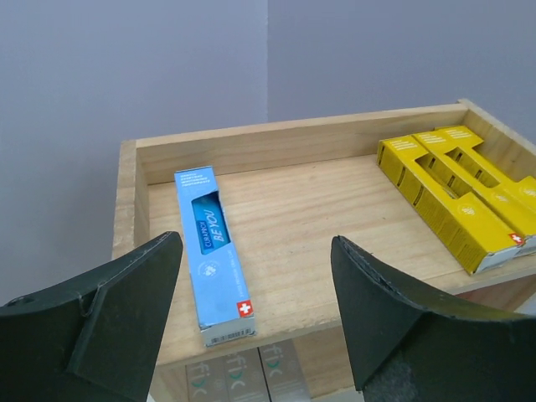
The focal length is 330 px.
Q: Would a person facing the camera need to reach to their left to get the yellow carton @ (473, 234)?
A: yes
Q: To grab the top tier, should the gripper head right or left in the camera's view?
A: right
